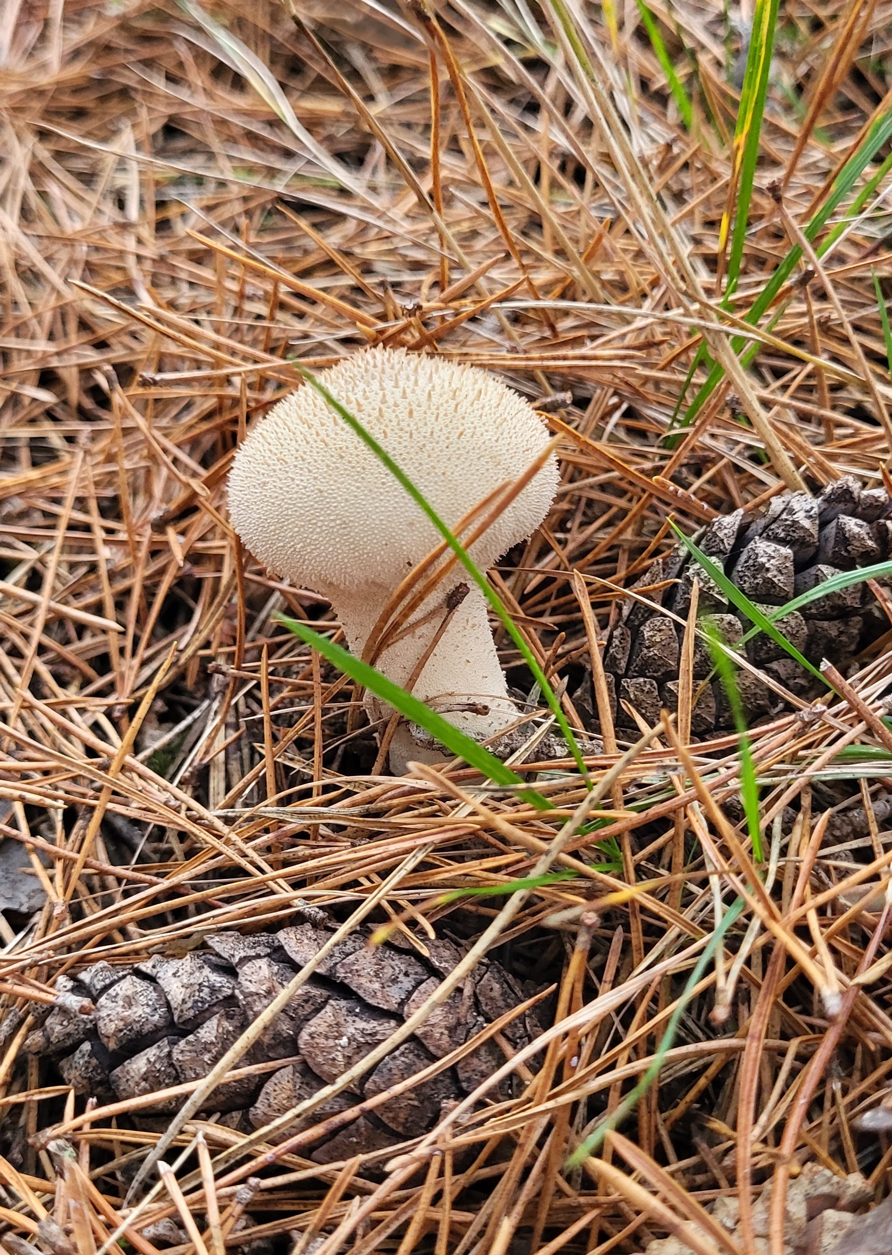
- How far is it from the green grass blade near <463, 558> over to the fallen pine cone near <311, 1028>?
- 0.060 m
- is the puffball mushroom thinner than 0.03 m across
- No
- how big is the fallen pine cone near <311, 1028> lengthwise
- 0.064 m
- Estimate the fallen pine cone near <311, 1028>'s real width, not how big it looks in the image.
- 0.025 m
